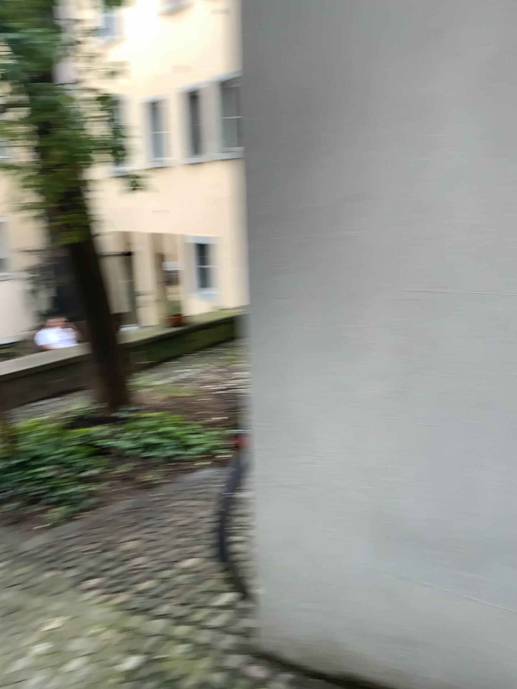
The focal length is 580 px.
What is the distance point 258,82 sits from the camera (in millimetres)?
1536

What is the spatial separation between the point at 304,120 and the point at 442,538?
1.18 meters

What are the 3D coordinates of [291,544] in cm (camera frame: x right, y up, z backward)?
(10, -64, -185)

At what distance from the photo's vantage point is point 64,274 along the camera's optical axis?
4718 millimetres

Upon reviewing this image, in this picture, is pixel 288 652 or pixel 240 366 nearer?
pixel 240 366

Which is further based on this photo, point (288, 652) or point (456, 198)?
point (288, 652)

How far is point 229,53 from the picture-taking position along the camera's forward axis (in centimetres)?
156

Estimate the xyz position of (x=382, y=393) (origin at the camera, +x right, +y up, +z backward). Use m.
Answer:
(0.34, -0.13, -1.58)

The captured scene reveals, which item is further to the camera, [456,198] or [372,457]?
[372,457]

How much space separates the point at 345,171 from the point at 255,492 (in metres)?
1.03

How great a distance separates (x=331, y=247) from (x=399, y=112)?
369 mm

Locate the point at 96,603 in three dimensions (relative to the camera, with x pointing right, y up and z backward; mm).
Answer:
(-695, -1114, -2494)

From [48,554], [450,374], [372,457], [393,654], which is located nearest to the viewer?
[450,374]

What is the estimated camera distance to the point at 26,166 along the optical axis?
11.3 feet

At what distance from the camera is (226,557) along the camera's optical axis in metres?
2.02

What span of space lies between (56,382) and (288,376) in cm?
357

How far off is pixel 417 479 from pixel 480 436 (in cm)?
22

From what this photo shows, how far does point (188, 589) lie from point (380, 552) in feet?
3.80

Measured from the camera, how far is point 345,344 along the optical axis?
1.60m

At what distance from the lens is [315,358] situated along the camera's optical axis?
1.65m

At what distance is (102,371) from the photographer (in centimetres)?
493

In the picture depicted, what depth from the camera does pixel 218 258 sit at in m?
1.72

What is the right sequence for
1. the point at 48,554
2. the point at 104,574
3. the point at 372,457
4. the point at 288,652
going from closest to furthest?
the point at 372,457, the point at 288,652, the point at 104,574, the point at 48,554
